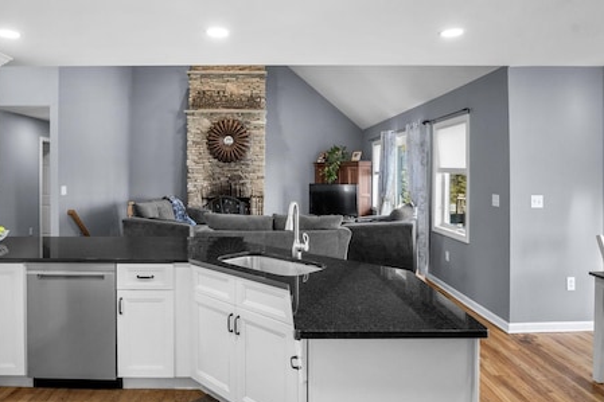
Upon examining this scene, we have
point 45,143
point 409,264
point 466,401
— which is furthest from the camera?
point 45,143

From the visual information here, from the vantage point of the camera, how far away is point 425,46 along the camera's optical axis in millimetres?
3499

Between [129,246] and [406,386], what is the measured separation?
234 cm

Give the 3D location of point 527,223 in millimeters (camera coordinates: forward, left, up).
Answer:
(4280, -1975, -203)

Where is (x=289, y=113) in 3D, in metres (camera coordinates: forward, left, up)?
(9.33, 0.25, 1.71)

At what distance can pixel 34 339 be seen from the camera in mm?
2824

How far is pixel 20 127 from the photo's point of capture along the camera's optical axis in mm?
6808

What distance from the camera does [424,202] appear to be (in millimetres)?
6161

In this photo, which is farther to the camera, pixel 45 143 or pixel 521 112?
pixel 45 143

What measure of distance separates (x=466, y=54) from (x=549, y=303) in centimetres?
230

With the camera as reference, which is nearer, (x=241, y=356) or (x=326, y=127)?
(x=241, y=356)

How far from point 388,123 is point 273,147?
234 centimetres

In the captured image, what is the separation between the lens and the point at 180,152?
885cm

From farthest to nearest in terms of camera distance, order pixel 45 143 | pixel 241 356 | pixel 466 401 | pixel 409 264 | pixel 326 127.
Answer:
pixel 326 127 → pixel 45 143 → pixel 409 264 → pixel 241 356 → pixel 466 401

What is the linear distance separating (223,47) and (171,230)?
8.98ft

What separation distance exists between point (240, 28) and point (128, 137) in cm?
623

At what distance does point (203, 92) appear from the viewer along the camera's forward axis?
8686 mm

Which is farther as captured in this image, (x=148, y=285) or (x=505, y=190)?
(x=505, y=190)

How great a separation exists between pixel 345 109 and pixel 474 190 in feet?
15.3

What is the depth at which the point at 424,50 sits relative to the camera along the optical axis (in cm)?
361

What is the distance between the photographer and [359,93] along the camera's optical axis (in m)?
7.82

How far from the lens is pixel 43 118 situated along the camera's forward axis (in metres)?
7.24

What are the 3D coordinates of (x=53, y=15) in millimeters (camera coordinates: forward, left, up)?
(2738, 1474, 1098)
